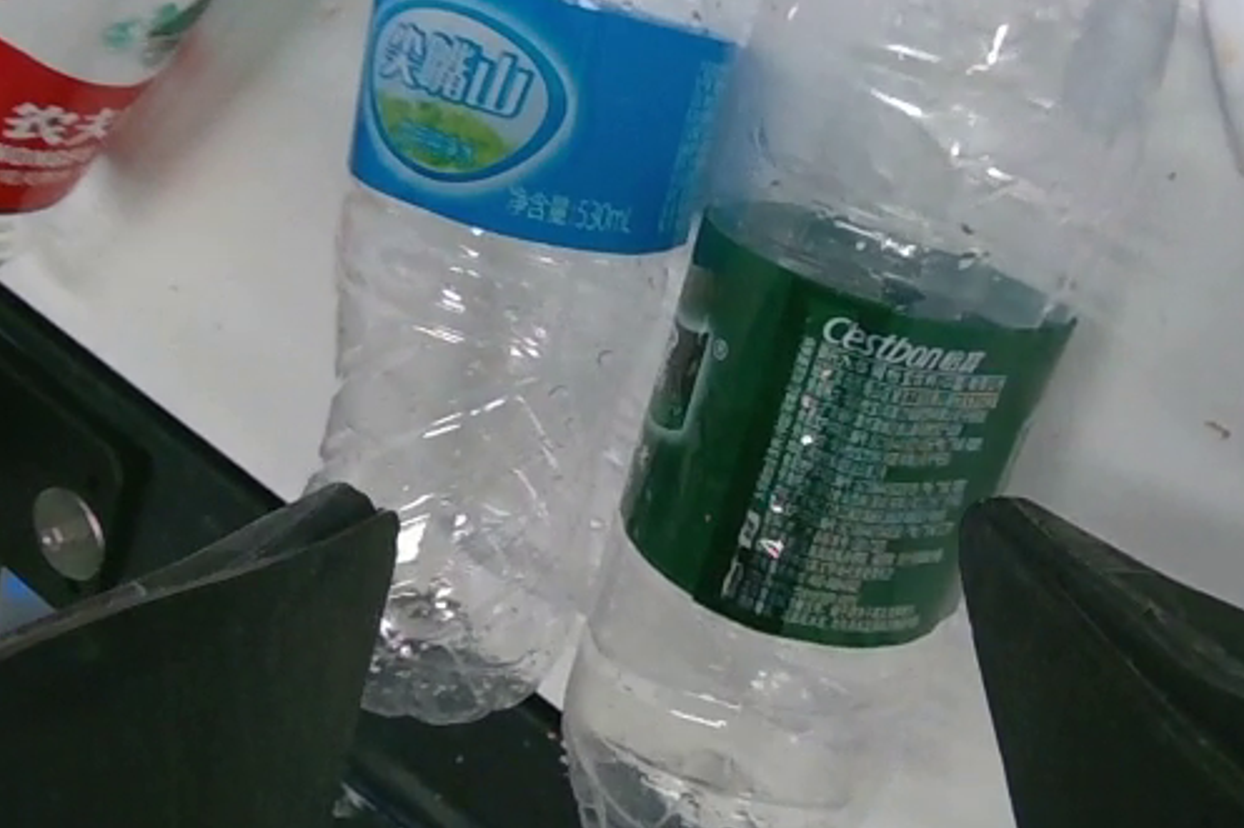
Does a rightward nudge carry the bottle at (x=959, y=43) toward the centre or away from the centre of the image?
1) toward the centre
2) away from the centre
2
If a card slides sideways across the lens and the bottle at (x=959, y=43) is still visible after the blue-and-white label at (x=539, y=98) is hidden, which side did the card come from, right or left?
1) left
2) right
1
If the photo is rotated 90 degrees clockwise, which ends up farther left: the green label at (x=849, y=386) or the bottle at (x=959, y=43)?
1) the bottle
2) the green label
2
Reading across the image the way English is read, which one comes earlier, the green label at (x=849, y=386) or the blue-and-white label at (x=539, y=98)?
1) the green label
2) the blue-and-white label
2
